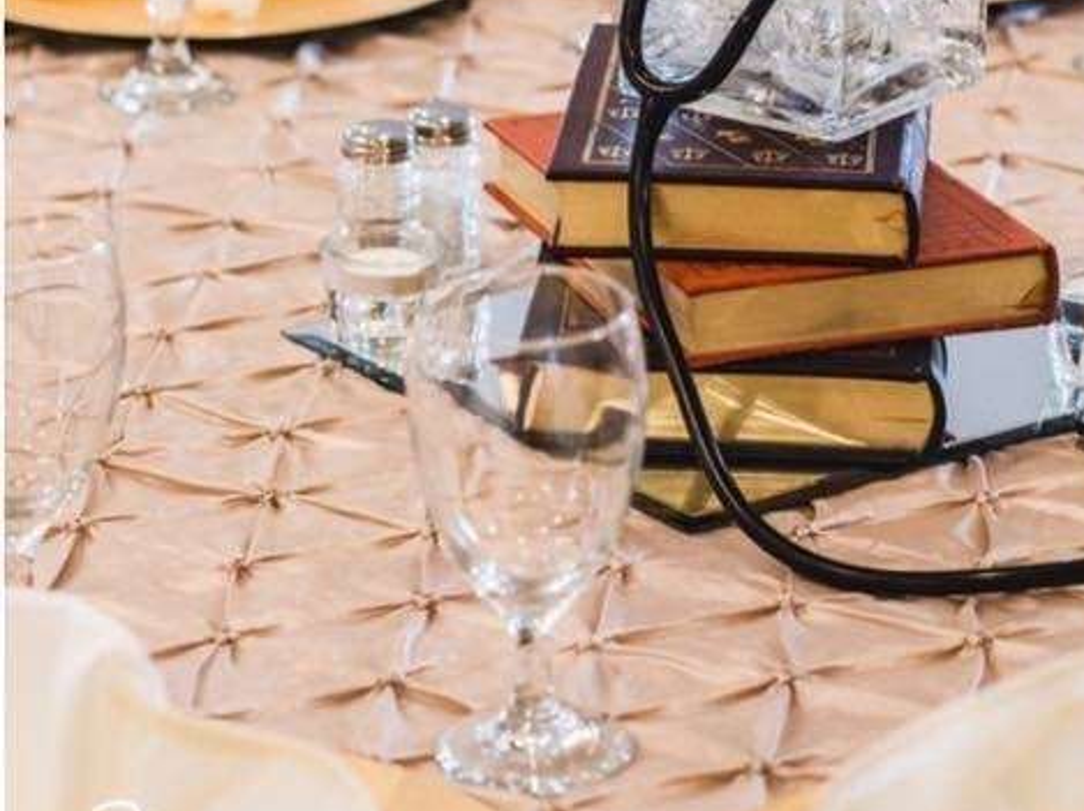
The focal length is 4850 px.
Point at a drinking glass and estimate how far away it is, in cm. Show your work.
Position in the image: (530, 486)
Opposite edges: (525, 269), (539, 795)
Span in the image = sqrt((539 - 525)^2 + (795 - 269)^2) = 526 px
Actual span ≈ 17.5 cm
Depth = focal length * actual span / span in the image = 4850 * 17.5 / 526 = 161.4 cm
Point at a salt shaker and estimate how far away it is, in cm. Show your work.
Position in the image: (447, 181)
Opposite edges: (440, 100), (454, 269)
Span in the image = sqrt((454 - 440)^2 + (269 - 100)^2) = 170 px
Actual span ≈ 7.0 cm
Depth = focal length * actual span / span in the image = 4850 * 7.0 / 170 = 199.7 cm
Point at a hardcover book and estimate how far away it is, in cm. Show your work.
Position in the image: (860, 303)
Opposite edges: (509, 211), (1055, 271)
Span in the image = sqrt((1055 - 509)^2 + (271 - 211)^2) = 549 px
Actual span ≈ 20.9 cm
Depth = focal length * actual span / span in the image = 4850 * 20.9 / 549 = 184.6 cm
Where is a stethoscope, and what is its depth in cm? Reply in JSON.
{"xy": [717, 68], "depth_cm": 181.1}
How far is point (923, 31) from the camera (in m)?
1.885
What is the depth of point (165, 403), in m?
1.892
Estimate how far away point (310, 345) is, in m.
1.941
